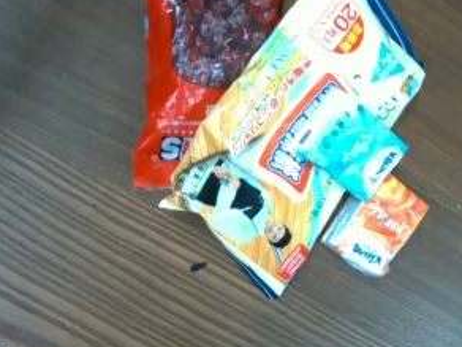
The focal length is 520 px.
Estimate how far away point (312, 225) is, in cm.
37.8
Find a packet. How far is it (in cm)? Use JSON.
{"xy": [336, 51], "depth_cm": 35.2}
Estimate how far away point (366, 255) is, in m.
0.392
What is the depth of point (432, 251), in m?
0.441
